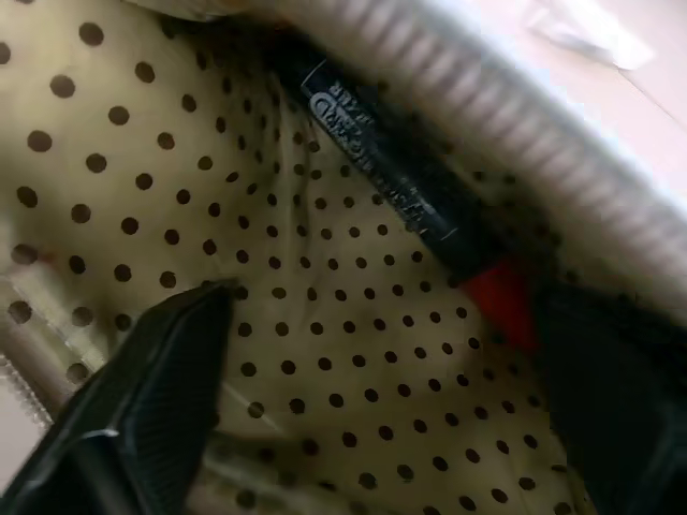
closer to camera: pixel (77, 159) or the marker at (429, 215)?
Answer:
pixel (77, 159)
